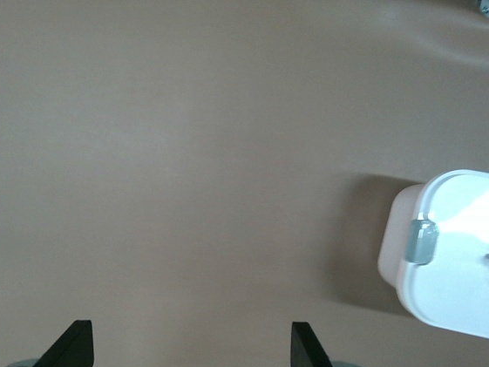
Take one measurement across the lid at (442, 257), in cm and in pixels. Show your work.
Actual span ≈ 23.0 cm
Opposite edges: (442, 174), (442, 327)
Span in the image = 327 - 174 = 153 px
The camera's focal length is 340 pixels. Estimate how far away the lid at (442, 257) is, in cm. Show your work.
Distance = focal length × actual span / span in the image = 340 × 23.0 / 153 = 51.1 cm
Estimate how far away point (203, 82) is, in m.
0.644
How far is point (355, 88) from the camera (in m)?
0.634
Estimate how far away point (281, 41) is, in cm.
63.3
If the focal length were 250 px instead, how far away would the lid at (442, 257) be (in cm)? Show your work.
Distance = focal length × actual span / span in the image = 250 × 23.0 / 153 = 37.6 cm
